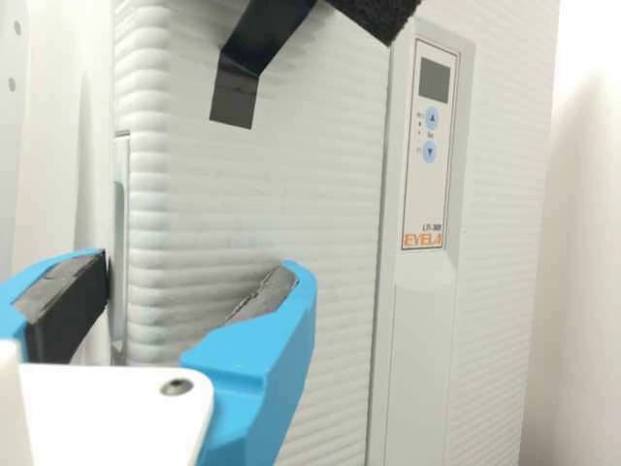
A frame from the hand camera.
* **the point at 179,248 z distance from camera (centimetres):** 11.1
